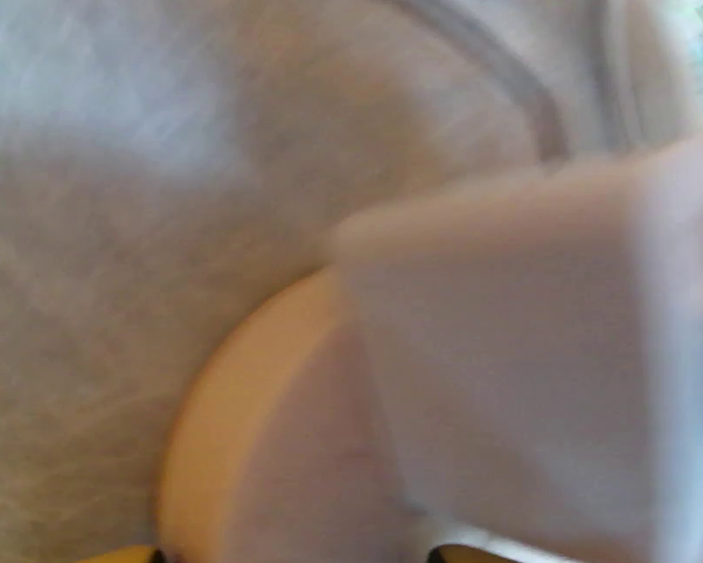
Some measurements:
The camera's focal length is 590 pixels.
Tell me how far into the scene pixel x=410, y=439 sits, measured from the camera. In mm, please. 86
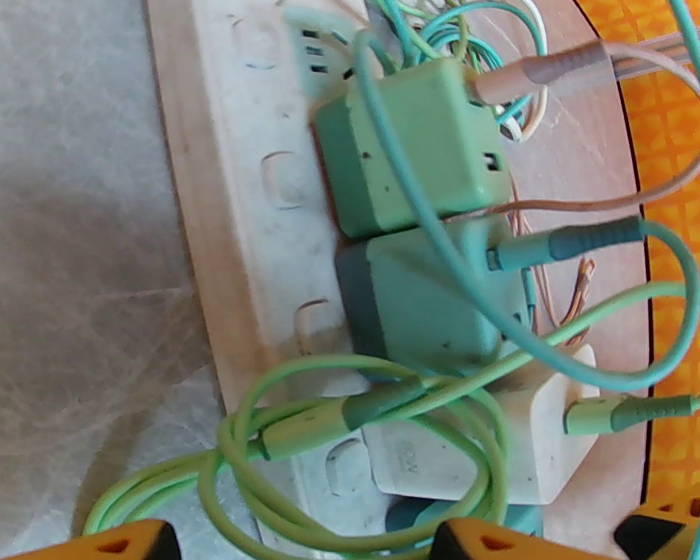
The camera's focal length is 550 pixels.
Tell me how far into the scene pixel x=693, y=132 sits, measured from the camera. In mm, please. 664
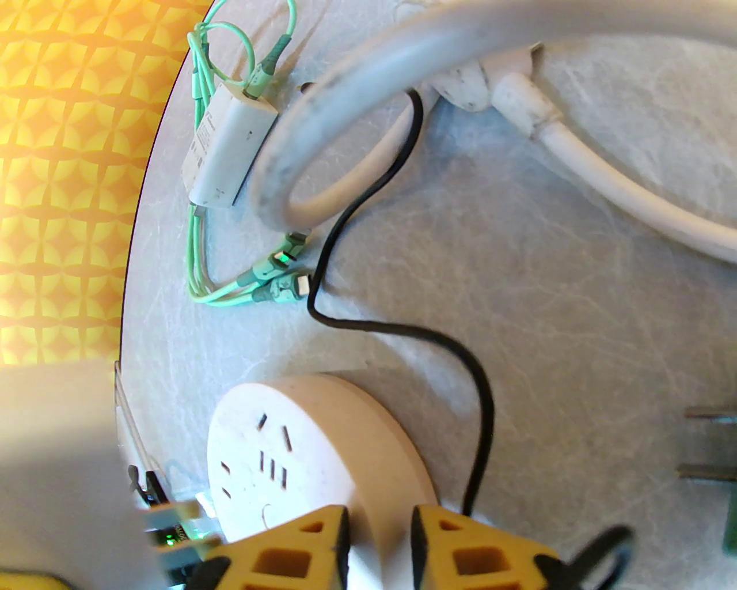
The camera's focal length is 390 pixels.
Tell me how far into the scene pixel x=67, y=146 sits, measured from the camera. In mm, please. 311
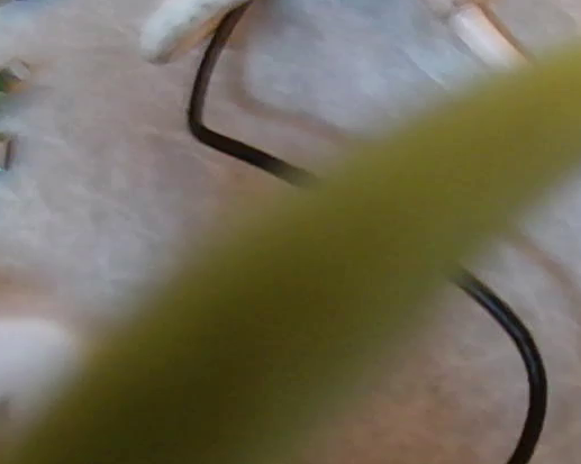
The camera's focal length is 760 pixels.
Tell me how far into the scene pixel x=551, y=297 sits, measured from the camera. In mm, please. 143
